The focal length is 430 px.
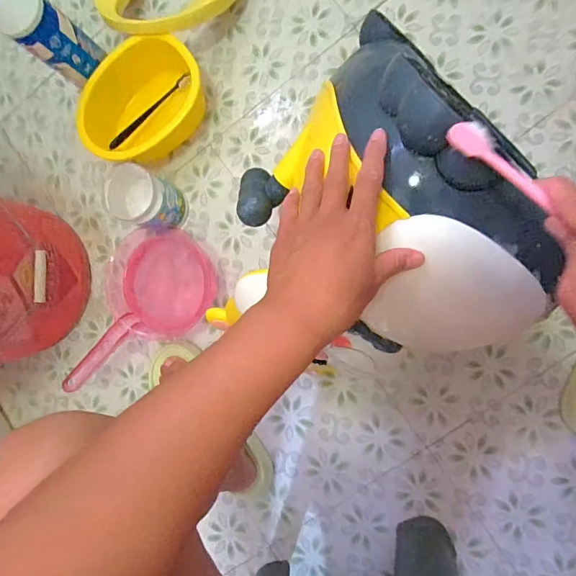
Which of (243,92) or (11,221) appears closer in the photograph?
(11,221)

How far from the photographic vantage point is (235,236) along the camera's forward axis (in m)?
0.716

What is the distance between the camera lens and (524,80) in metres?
0.646

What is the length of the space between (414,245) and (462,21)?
0.530 meters

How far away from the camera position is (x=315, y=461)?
68.3 cm

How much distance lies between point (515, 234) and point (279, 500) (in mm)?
557

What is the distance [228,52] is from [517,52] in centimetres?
45.8

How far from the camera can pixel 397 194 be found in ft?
1.222

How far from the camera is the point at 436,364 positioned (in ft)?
2.135

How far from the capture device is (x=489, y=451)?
639mm

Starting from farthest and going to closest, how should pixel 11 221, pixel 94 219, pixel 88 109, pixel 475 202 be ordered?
pixel 94 219
pixel 88 109
pixel 11 221
pixel 475 202

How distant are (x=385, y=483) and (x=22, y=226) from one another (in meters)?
0.659

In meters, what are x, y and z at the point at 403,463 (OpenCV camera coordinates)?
(0.178, 0.270, 0.660)

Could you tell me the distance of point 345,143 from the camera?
34.2 cm

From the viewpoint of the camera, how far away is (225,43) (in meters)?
0.730

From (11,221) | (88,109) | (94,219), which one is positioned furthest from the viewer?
(94,219)

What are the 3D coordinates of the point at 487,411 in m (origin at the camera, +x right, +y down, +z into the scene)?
(0.298, 0.184, 0.639)

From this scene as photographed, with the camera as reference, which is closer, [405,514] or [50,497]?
[50,497]

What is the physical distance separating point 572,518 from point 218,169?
2.465 ft

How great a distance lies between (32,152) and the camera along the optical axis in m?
0.785

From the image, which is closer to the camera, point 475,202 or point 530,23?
point 475,202

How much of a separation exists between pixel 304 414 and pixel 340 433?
2.45 inches

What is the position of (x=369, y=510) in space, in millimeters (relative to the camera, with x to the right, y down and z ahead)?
(126, 346, 669)
